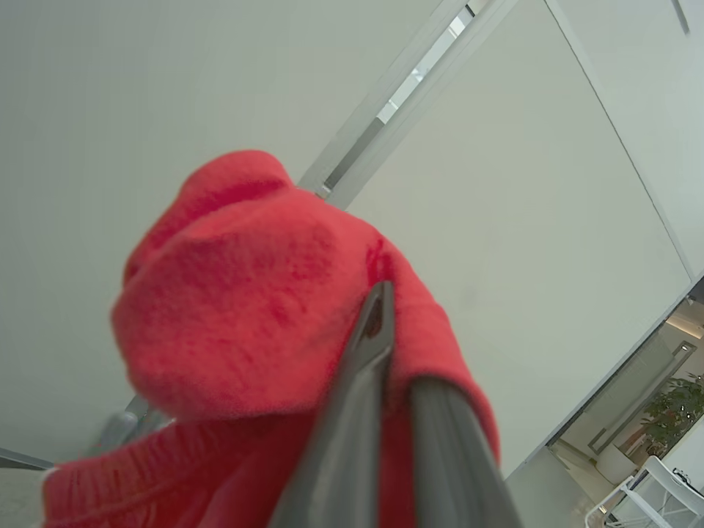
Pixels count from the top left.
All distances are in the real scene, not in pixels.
Euclidean distance point 403,177 to point 82,119 ... 466 millimeters
Euclidean distance point 531,189 to point 50,447 ... 1022 millimeters
Euclidean distance point 593,232 to point 660,296 ... 396 millimeters
